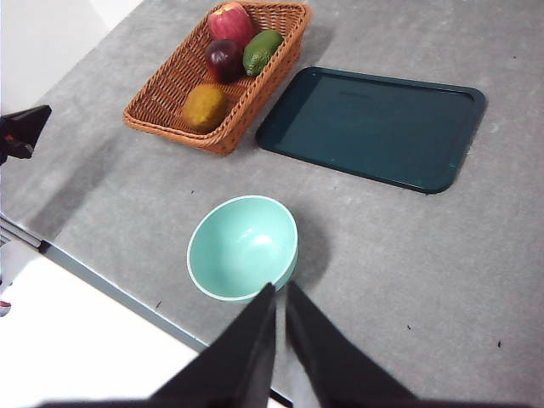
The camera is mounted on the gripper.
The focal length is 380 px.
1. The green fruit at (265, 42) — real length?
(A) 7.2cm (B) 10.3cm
(A) 7.2cm
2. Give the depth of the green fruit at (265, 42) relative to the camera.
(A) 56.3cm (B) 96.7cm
(A) 56.3cm
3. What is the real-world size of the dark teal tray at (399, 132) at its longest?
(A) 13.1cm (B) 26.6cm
(B) 26.6cm
